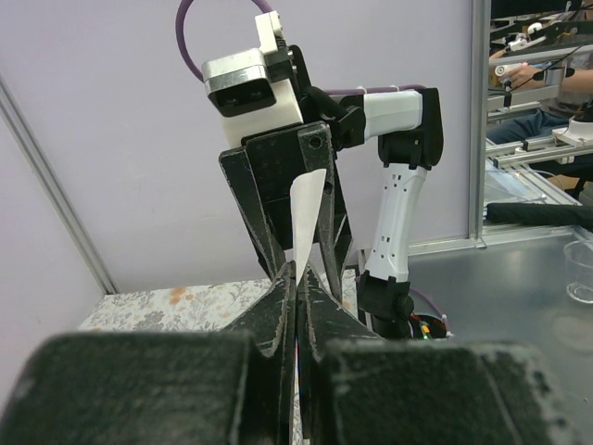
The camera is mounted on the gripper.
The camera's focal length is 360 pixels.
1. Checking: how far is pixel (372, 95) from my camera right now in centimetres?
44.8
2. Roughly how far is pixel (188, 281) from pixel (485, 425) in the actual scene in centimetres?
107.2
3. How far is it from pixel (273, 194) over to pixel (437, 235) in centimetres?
74.6
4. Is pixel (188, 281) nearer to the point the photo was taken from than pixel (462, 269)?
No.
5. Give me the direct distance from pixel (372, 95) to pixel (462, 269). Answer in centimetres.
53.0
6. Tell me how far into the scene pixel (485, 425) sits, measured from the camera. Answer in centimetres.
3.0
